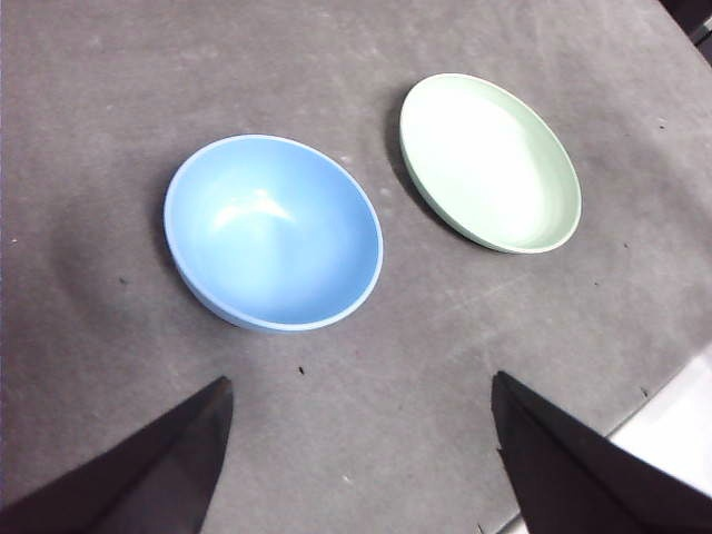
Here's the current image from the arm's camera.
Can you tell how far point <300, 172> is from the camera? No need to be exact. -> About 14in.
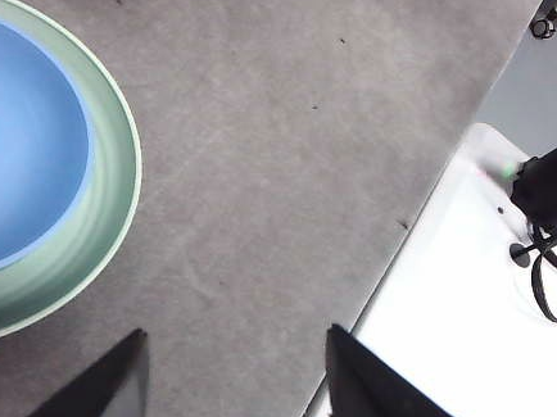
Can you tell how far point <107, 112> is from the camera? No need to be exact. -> About 12in.
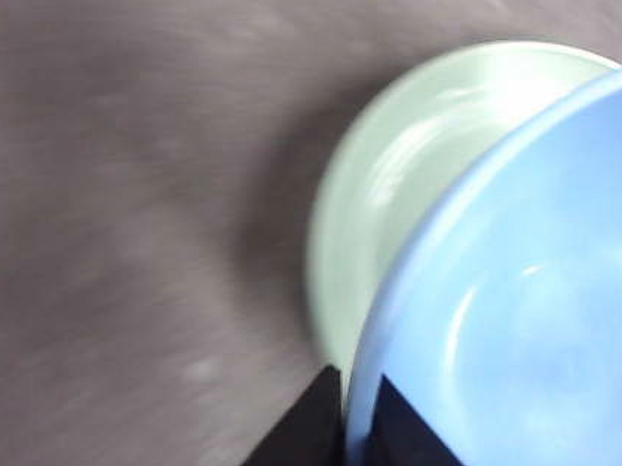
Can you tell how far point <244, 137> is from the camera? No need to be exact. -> About 11in.
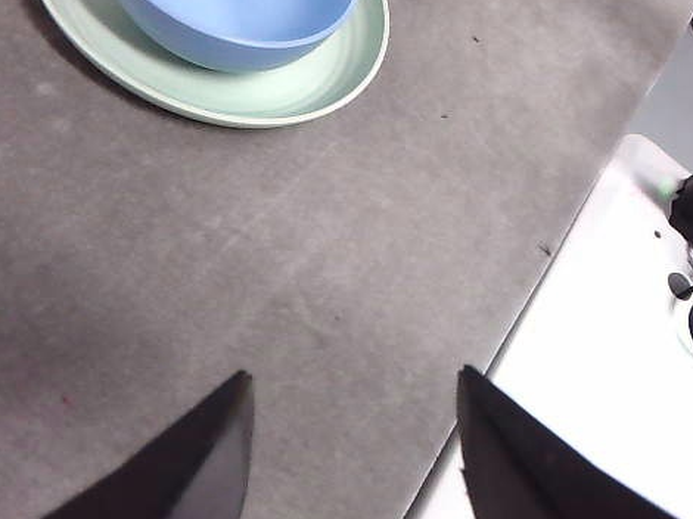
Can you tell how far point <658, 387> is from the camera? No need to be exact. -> About 16in.
